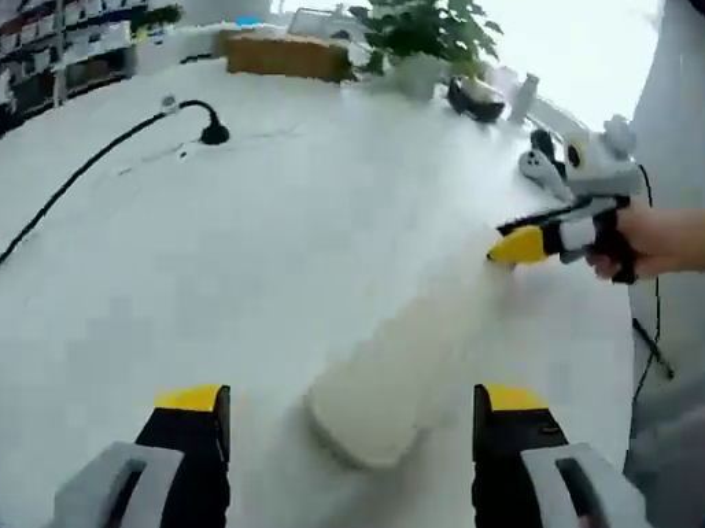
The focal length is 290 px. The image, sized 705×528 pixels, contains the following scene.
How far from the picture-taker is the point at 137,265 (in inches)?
7.22

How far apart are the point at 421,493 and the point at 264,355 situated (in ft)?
0.421

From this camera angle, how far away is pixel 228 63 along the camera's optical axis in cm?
54.9

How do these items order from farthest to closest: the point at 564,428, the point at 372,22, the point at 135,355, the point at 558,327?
1. the point at 372,22
2. the point at 558,327
3. the point at 564,428
4. the point at 135,355

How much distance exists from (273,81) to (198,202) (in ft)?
1.530

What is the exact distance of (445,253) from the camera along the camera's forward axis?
0.270 m

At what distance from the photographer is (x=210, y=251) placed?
0.211m

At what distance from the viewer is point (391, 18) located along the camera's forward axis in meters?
0.569

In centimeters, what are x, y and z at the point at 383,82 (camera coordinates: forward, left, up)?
(71.8, -8.4, 52.0)

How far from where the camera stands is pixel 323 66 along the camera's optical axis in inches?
23.14

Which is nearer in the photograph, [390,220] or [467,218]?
[390,220]

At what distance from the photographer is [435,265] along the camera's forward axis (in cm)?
25.4

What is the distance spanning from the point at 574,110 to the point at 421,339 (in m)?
2.508

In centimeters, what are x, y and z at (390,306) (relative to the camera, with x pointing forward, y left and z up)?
(21.6, -2.8, -3.2)

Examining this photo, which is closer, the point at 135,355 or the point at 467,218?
the point at 135,355

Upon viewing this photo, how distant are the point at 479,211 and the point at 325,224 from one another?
20.7 centimetres

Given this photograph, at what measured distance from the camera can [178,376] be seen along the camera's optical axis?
143mm

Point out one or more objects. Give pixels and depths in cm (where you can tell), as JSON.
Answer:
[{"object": "black cable", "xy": [214, 135]}, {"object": "potted plant", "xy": [421, 26], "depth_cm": 56.9}, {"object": "cream-coloured rolled cutlery case", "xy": [408, 369], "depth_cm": 16.9}, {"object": "white table", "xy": [209, 253], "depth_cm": 20.9}, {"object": "brown box", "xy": [288, 55], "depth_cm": 55.7}]
